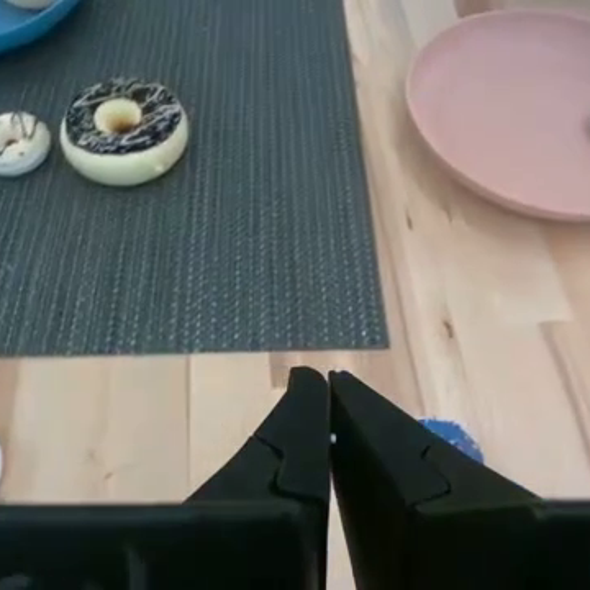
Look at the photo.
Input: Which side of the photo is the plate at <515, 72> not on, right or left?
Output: Left.
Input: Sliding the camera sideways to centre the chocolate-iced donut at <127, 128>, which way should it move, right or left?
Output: Left.
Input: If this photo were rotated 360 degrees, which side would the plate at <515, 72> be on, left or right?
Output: Right.
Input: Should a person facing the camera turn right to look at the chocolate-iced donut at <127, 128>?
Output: Yes.
